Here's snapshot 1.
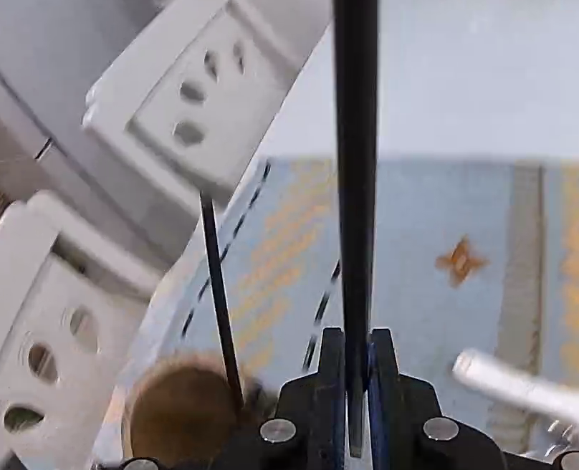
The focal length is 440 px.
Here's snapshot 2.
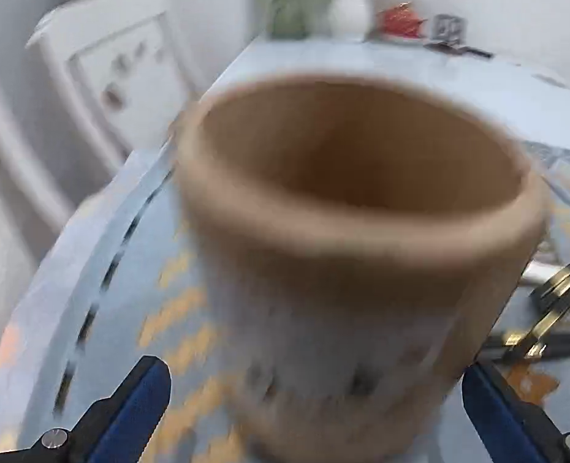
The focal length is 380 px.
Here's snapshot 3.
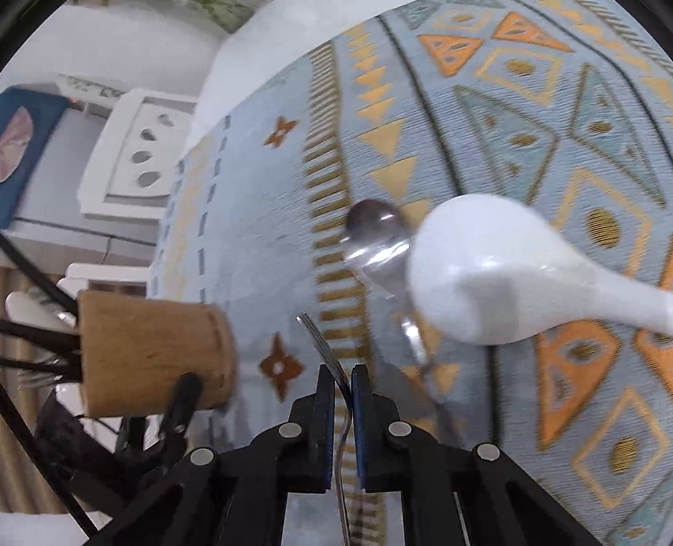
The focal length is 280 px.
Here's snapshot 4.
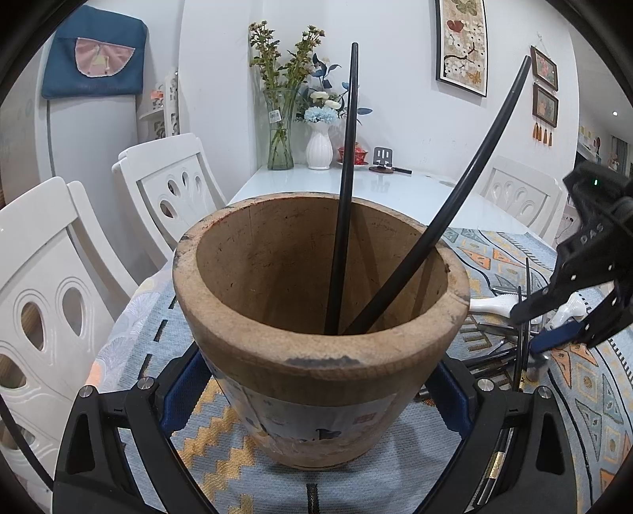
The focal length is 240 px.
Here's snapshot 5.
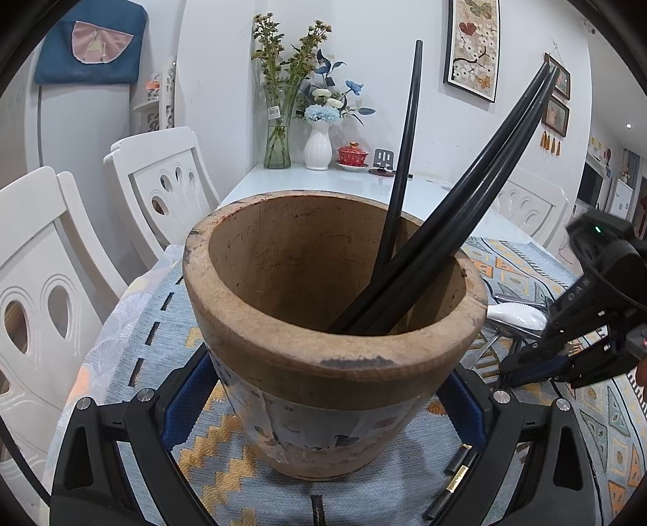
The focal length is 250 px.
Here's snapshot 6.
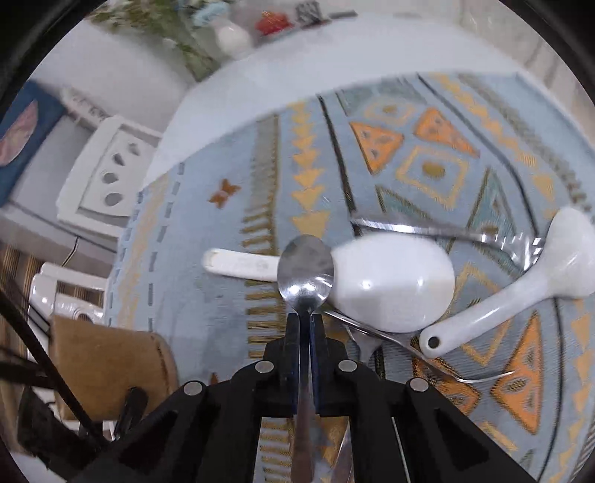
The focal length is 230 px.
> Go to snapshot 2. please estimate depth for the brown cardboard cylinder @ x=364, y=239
5.9 centimeters
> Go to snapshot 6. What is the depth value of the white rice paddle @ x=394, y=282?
13.0 centimeters
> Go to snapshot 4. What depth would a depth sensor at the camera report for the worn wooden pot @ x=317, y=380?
4.1 centimeters
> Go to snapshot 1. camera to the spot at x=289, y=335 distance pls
37.3 centimeters
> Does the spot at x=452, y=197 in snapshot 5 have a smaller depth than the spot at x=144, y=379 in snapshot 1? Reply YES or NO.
YES
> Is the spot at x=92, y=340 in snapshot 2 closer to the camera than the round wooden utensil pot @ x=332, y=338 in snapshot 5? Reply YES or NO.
NO
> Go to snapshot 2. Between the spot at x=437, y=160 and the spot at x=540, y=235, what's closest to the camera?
the spot at x=540, y=235
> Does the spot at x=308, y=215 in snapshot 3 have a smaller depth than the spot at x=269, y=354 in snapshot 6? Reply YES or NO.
NO
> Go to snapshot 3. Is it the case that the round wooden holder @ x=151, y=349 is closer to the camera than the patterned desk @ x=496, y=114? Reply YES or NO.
NO
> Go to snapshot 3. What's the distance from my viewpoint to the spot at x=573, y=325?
8.3 centimeters
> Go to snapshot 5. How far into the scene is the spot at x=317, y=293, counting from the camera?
13.3 centimeters
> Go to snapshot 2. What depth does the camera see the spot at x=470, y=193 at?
10.5 centimeters
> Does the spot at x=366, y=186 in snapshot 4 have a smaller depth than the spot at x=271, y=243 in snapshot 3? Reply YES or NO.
NO
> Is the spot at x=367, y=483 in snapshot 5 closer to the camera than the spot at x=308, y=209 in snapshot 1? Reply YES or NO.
YES
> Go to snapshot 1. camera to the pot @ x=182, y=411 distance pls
26.2 centimeters
